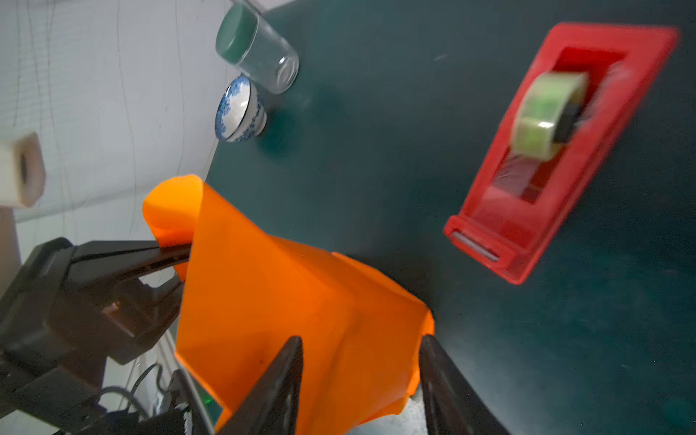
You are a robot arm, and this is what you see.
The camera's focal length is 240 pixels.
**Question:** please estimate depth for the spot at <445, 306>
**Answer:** It's roughly 221 millimetres from the lens.

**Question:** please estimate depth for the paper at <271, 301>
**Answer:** It's roughly 108 millimetres from the lens.

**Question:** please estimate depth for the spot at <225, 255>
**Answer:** It's roughly 102 millimetres from the lens.

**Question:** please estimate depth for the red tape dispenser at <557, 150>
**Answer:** It's roughly 149 millimetres from the lens.

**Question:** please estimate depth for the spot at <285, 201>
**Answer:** It's roughly 392 millimetres from the lens.

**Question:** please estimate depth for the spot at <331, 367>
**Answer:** It's roughly 117 millimetres from the lens.

